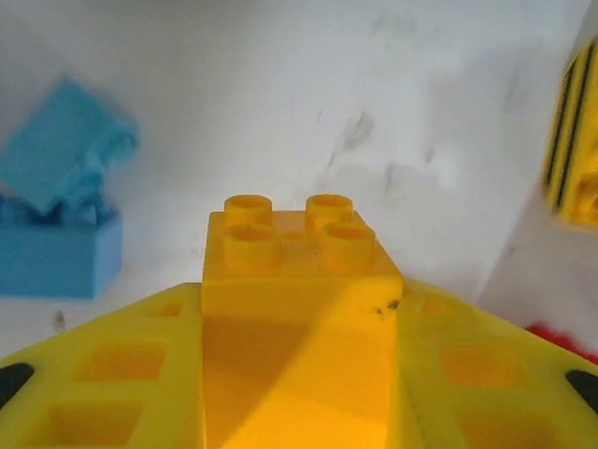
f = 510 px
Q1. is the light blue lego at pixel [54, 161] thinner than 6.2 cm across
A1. yes

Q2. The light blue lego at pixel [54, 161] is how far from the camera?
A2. 13.1 cm

